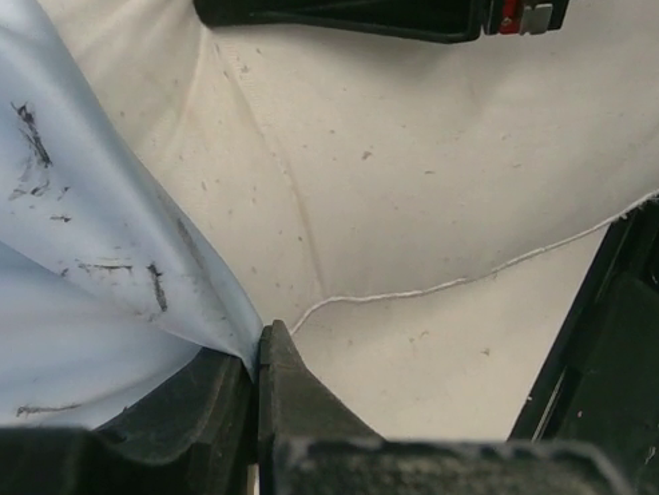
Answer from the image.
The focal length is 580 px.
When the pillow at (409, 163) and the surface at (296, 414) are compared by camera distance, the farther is the pillow at (409, 163).
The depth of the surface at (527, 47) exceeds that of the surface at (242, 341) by 111 millimetres.
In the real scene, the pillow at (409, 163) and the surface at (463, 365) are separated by 179 millimetres, point to point.
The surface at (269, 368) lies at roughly 105 millimetres from the camera.
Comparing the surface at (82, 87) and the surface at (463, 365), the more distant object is the surface at (463, 365).
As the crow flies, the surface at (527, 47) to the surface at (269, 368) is 182 millimetres.
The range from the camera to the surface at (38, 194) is 120 millimetres.
